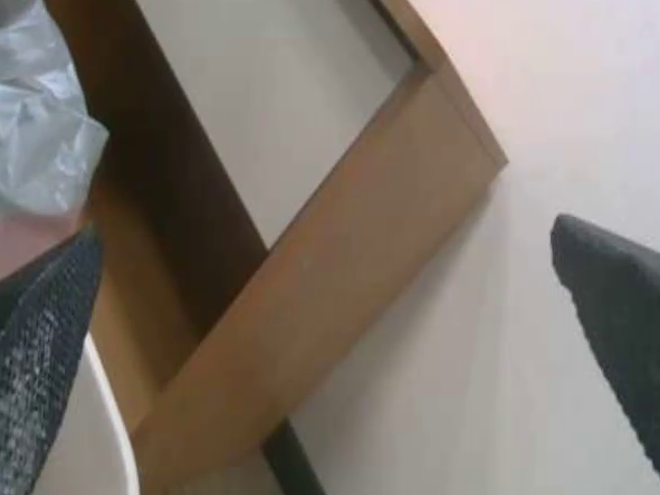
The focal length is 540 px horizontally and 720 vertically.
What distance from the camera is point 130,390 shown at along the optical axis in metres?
0.549

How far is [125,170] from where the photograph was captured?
2.465 ft

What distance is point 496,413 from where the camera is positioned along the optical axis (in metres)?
0.653

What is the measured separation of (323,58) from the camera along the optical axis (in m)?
0.401

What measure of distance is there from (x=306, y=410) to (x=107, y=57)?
0.449 m

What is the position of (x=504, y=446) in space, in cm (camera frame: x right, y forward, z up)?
(19.8, 64.9, -17.1)

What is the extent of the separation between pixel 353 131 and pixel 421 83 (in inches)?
2.09

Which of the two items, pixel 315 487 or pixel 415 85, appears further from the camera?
pixel 315 487

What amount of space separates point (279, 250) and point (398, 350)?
33.2 cm

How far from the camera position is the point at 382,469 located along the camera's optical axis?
70.6 cm

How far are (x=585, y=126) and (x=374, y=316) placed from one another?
11.45 inches

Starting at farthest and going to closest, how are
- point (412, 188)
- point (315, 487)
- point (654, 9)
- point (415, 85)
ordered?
point (315, 487) → point (654, 9) → point (412, 188) → point (415, 85)

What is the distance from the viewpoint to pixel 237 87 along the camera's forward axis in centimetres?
43.2

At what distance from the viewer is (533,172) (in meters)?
0.644

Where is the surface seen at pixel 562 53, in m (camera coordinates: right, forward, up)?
(0.262, 0.634, 0.166)

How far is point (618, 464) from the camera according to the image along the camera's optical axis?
603 mm

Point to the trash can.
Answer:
(117,483)

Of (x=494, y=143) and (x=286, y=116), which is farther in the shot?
(x=494, y=143)

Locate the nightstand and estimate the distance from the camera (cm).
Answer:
(279, 160), 41.3 cm
